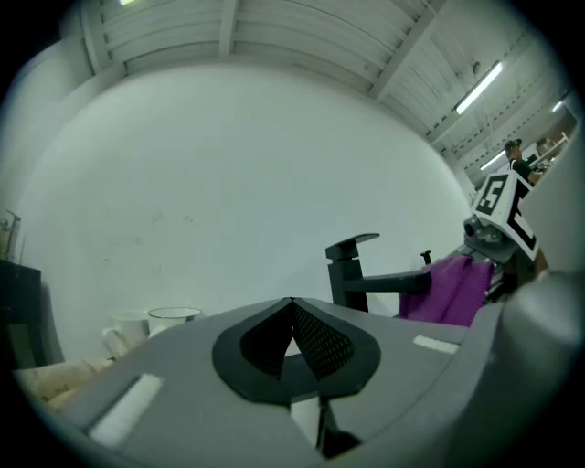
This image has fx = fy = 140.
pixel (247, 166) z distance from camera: 0.30 meters
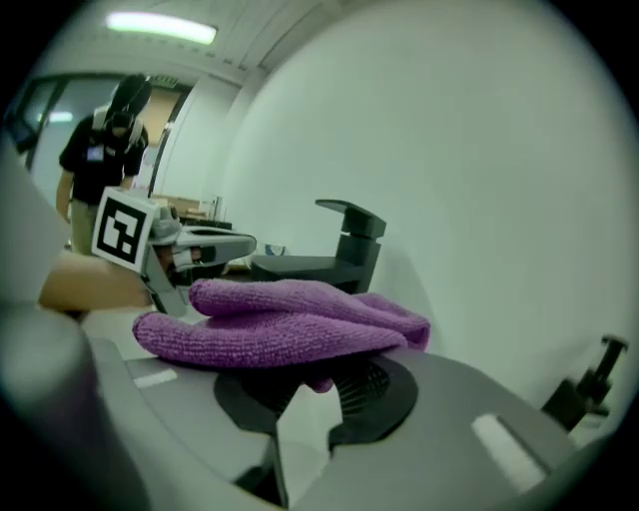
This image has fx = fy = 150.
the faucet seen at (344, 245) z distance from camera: 0.17 meters
